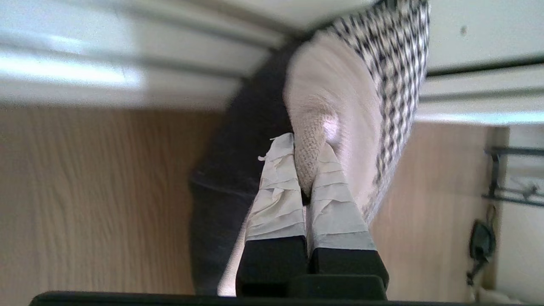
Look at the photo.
Say the depth of the spot at pixel column 161, row 77.
A) 32.1 centimeters
B) 18.2 centimeters
A)
Relative to the camera, is the spot at pixel column 104, row 98 nearer than the spot at pixel column 124, row 132?
A) Yes
B) No
A)
closer one? the spot at pixel column 55, row 271 / the spot at pixel column 392, row 200
A) the spot at pixel column 55, row 271
B) the spot at pixel column 392, row 200
A)
